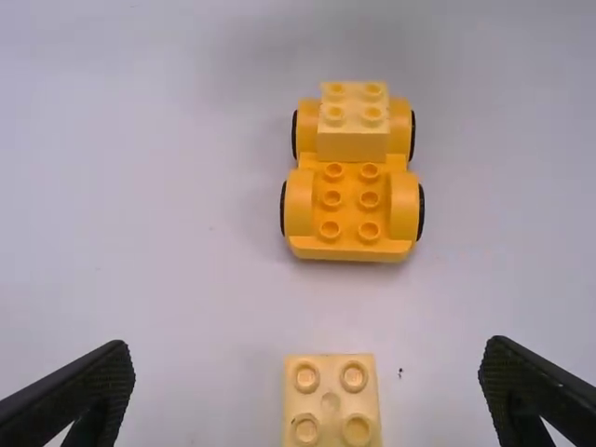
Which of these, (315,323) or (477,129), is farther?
(477,129)

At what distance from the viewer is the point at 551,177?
0.613 feet

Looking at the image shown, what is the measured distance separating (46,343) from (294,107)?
0.590 feet

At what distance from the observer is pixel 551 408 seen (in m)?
0.069

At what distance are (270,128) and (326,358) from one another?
0.144 meters

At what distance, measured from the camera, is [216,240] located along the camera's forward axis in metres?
0.181

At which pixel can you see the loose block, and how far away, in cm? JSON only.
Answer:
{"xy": [331, 399], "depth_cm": 11.9}

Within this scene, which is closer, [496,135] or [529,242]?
[529,242]

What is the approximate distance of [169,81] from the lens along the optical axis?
0.251 meters

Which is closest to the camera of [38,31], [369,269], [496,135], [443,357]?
[443,357]

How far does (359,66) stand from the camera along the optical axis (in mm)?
245

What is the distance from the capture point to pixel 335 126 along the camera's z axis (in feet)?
0.528

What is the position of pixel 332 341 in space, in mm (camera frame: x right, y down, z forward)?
(11, 47, 151)

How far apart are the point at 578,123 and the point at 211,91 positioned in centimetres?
22.4

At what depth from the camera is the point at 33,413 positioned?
0.204 feet

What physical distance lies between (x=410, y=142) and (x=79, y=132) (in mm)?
204

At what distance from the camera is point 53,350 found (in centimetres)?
15.7

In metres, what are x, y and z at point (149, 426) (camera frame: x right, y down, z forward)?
(-0.060, 0.077, 0.139)
